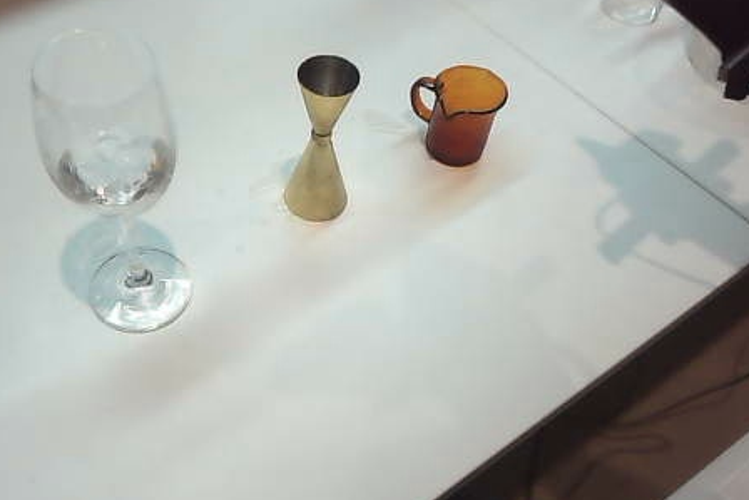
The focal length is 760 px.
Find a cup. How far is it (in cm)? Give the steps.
Pixel: (470, 94)
Endpoints: (450, 69), (480, 156)
Size in pixels = sqrt((480 - 450)**2 + (156 - 69)**2) = 92 px
True size ~ 7.6 cm
Distance from the camera = focal length * true size / size in pixels = 760 * 7.6 / 92 = 62.8 cm
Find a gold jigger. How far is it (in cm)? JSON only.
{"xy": [315, 194], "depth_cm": 59.0}
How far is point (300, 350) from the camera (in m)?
0.536
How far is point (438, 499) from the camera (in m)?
0.478
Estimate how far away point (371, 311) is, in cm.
55.7
